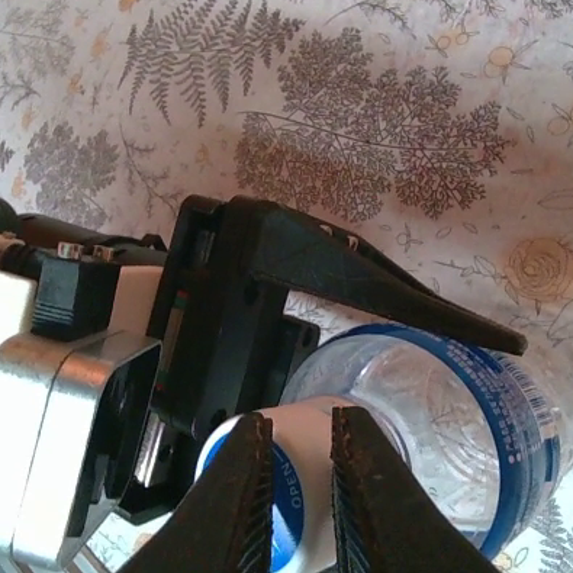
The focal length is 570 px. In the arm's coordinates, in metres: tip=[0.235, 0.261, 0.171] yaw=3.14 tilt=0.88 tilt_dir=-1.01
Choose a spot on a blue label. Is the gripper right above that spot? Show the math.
Blue label: at (287, 492)
Going straight down, the gripper lands at: (307, 439)
Offset right in the image ≈ -0.002 m
Offset up in the image ≈ -0.008 m
Image right, in the arm's axes = (cos(yaw), sin(yaw)) = (cos(3.14), sin(3.14)) = (-1.000, 0.002)
Image up, in the arm's axes = (-sin(yaw), cos(yaw)) = (-0.002, -1.000)
Move = offset right · image right + offset up · image up = -0.002 · (-1.000, 0.002) + (-0.008) · (-0.002, -1.000) = (0.002, 0.008) m
New position = tip + move = (0.235, 0.261) + (0.002, 0.008) = (0.237, 0.269) m
Distance to move = √(0.002² + 0.008²) = 0.008 m
Lined up (within 0.02 m)? 0.008 < 0.02, so yes
